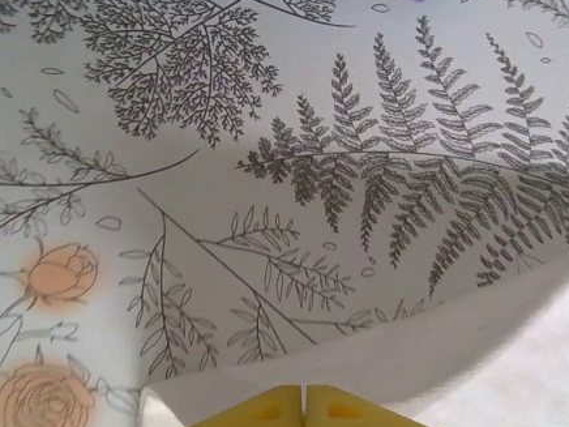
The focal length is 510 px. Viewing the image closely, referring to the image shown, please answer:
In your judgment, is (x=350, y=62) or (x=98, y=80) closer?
(x=98, y=80)

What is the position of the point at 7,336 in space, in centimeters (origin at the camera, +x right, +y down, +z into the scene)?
(-8.0, 3.6, 14.7)

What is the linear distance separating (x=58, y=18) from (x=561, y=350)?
21.5cm

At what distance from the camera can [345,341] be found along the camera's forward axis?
0.570 ft

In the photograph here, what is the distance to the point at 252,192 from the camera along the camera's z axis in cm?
16.8

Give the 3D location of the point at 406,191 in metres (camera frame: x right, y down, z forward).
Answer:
(0.044, -0.008, 0.183)

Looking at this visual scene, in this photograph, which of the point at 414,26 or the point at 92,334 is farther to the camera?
the point at 414,26

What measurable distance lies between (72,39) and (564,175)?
7.37 inches

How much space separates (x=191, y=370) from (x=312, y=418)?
9.2cm

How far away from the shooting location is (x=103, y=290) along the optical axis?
15.5 cm

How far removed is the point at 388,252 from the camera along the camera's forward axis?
180 millimetres

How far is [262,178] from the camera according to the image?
170 millimetres

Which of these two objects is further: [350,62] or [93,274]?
[350,62]

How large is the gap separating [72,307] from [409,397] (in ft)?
0.375

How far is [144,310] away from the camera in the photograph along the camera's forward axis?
15.7 centimetres

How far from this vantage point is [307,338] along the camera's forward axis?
170mm

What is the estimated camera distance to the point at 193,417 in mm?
154

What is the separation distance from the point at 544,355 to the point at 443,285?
0.053 meters

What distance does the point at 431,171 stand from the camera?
0.186 meters

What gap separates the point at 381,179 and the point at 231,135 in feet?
0.181

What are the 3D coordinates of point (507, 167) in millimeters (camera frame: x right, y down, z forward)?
(86, -18, 195)
